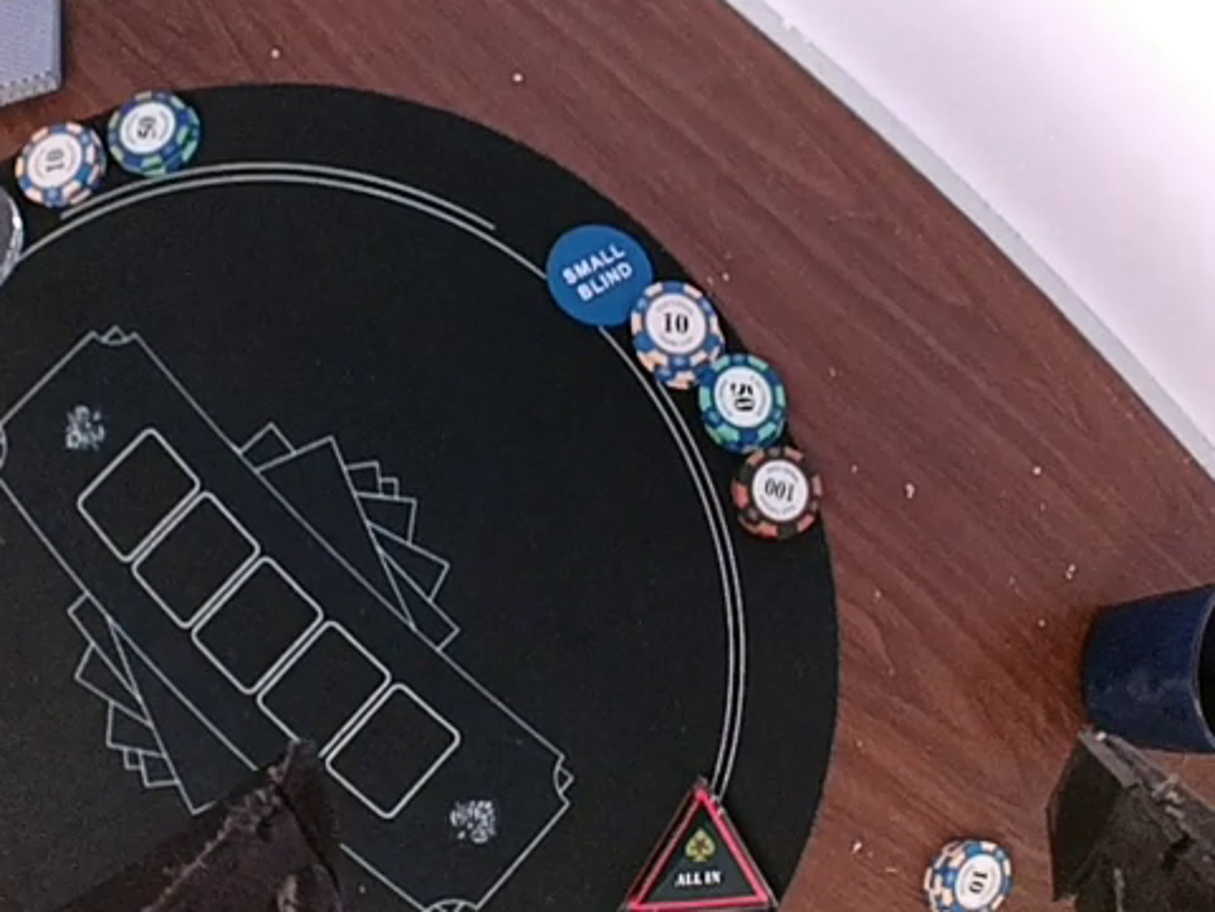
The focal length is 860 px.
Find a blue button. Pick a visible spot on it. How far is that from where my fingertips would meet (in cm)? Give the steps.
Where the fingertips would meet: pixel (703, 809), depth ≈ 9.2 cm
Blue button: pixel (597, 274), depth ≈ 38.0 cm
Ahead = object depth − fingertip depth = 38.0 − 9.2 = 28.8 cm
Right of the fingertips ≈ -4.3 cm
Down from the fingertips ≈ -8.9 cm
Total distance = √(ahead² + right² + down²) = √(28.8² + (-4.3)² + (-8.9)²) = 30.4 cm
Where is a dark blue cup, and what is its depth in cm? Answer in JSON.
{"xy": [1188, 668], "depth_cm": 33.0}
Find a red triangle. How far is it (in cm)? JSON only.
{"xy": [700, 862], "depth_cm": 31.0}
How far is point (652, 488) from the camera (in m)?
0.360
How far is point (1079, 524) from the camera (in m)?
0.435
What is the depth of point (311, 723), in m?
0.284
